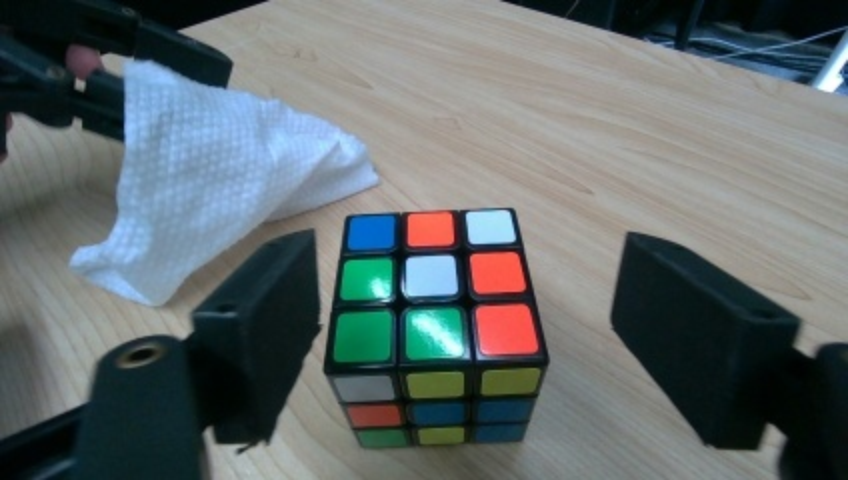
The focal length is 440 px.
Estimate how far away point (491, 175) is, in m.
0.242
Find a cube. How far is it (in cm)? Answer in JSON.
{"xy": [435, 321], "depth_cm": 11.4}
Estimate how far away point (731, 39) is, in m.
1.573
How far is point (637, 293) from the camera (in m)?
0.090
